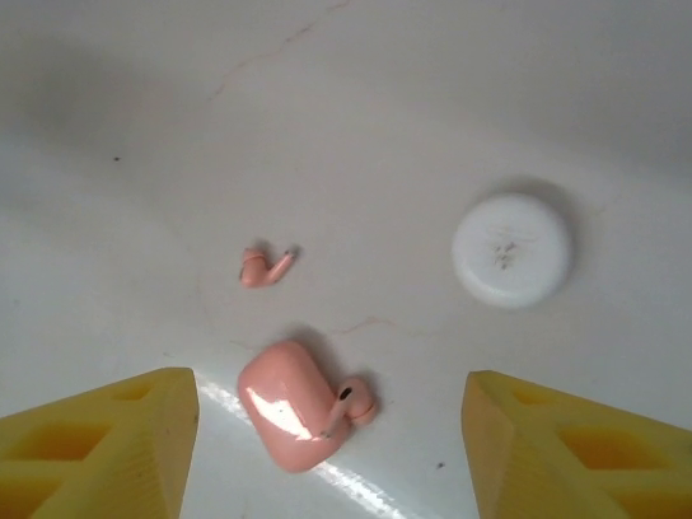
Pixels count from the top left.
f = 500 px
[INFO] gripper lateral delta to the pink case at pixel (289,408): 2 cm left.
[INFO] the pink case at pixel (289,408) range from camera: 24 cm.
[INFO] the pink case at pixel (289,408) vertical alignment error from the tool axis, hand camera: 12 cm down.
